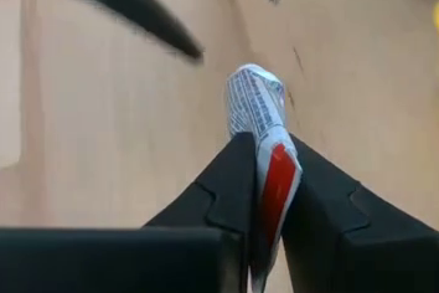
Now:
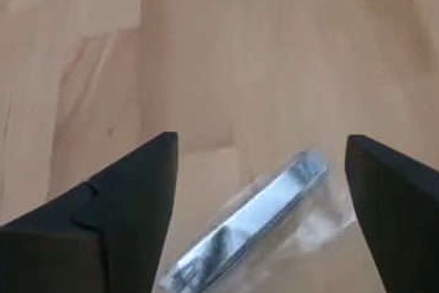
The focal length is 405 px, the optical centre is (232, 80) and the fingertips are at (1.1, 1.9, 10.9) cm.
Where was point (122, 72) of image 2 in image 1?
[3, 219]
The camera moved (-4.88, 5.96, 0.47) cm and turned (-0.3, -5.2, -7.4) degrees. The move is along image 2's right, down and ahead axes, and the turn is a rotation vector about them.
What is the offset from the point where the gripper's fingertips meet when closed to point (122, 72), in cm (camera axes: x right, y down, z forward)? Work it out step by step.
Match in image 1: (3, 219)
Lens distortion: small
Corrected for the turn = (3, 219) rotated by (0.3, 5.2, 7.4) degrees = (35, 183)
Shift in y = 183 - 72 = 111 px
Pixels from centre = 183 - 80 = 103 px
Depth = (focal length × move down - pixels from centre × move ahead) / shift = (405 × 5.96 - 103 × 0.47) / 111 = (2413.8 - 48.41) / 111 = 2365.39 / 111 = 21.3 cm
Right of the camera = (x - centre x) × depth / focal length = (122 - 232) × 21.3 / 405 = -5.8 cm
Down from the camera = (y - centre y) × depth / focal length = (72 - 80) × 21.3 / 405 = -0.4 cm
From the fingertips = (right, down, depth) - fingertips = (-5.8, -0.4, 21.3) - (1.1, 1.9, 10.9) = (-6.9, -2.3, 10.4) cm
If I closed now, would that point be between the fingertips? no
